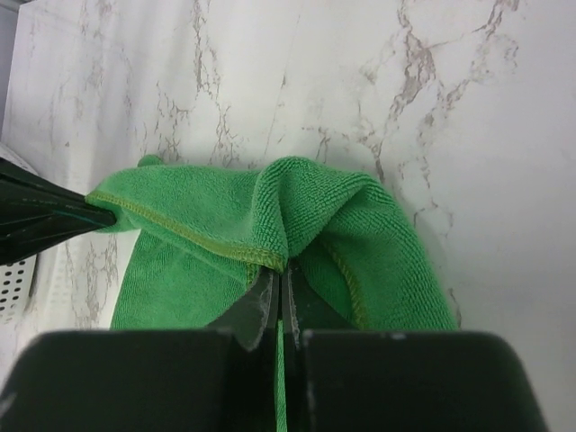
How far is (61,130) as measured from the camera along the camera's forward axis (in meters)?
0.39

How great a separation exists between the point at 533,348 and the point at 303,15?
0.584ft

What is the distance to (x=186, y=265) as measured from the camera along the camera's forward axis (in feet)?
0.73

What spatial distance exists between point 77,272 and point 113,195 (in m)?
0.16

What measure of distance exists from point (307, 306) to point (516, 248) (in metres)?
0.08

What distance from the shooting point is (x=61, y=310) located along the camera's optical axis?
36.2 centimetres

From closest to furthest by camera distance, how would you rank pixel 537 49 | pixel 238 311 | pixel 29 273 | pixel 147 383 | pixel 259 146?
pixel 147 383, pixel 238 311, pixel 537 49, pixel 259 146, pixel 29 273

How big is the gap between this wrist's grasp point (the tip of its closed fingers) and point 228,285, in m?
0.06

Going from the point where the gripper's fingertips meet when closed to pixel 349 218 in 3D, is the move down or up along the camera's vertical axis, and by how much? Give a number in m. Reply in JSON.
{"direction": "up", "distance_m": 0.020}

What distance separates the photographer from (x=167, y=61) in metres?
0.26

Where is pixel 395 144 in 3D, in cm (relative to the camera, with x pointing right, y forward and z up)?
(4.6, 14.7, 3.0)

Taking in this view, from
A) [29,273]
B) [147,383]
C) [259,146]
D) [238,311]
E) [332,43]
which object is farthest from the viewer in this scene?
[29,273]

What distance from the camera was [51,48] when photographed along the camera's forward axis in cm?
43.1

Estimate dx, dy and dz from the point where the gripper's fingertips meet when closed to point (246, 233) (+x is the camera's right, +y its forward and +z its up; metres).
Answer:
(-0.015, -0.003, 0.014)

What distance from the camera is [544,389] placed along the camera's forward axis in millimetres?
111

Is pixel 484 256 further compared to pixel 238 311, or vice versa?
pixel 484 256

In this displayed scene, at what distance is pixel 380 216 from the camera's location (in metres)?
0.14

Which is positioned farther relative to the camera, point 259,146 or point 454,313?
point 259,146

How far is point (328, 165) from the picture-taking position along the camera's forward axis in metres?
0.17

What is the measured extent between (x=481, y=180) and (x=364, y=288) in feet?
0.20

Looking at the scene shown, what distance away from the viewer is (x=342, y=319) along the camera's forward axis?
8.5 cm

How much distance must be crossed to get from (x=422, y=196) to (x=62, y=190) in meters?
0.24

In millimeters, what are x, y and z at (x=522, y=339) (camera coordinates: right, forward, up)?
(78, 115, -41)

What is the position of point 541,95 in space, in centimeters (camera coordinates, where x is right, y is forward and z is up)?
(8.5, 11.6, 4.0)

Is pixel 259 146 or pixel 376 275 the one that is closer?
pixel 376 275

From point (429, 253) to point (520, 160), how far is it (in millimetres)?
45

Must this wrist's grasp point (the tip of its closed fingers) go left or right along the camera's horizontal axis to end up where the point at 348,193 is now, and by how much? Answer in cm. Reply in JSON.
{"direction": "right", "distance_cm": 2.6}
